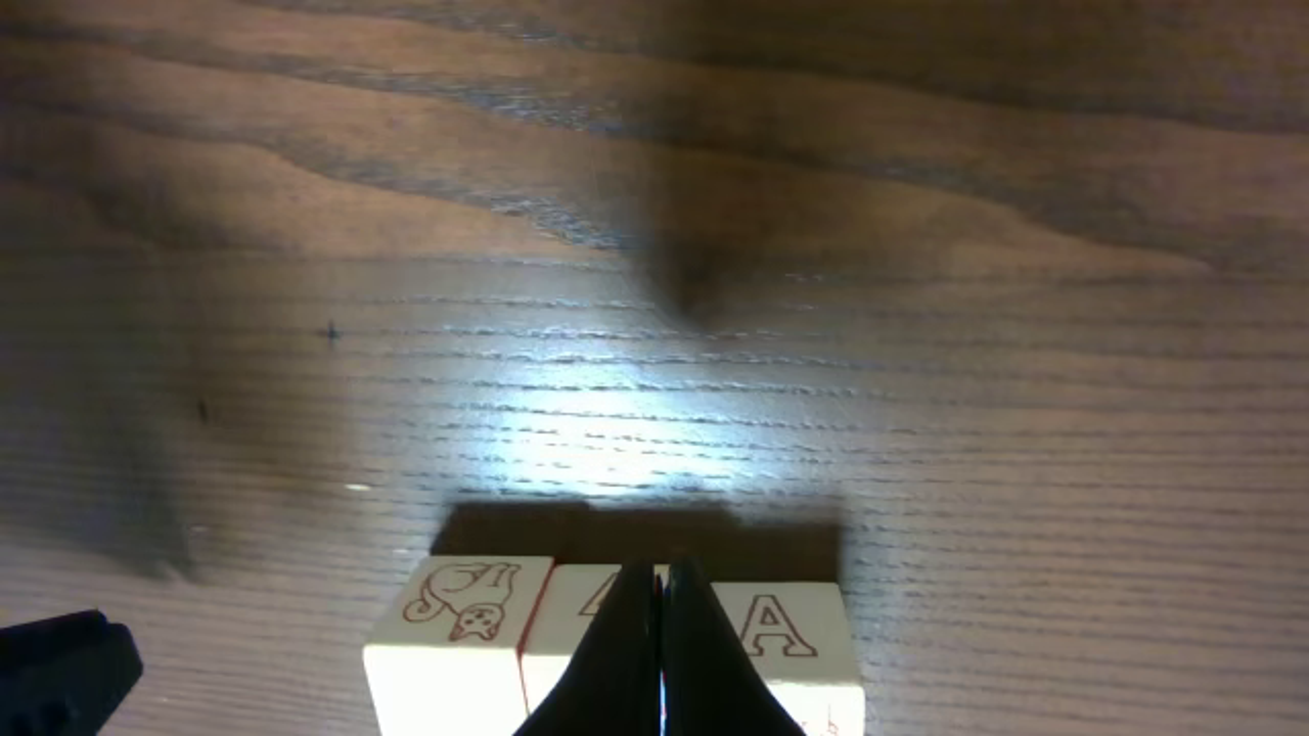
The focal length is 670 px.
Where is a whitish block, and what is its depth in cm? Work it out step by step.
Location: (453, 626)
Opposite edges: (365, 646), (518, 646)
Span in the image = 518 - 365 = 153 px
True span ≈ 2.9 cm
Distance = focal length · true span / span in the image = 670 · 2.9 / 153 = 12.7 cm
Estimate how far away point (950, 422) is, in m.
0.126
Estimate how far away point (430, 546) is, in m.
0.149
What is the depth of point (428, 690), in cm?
12.1
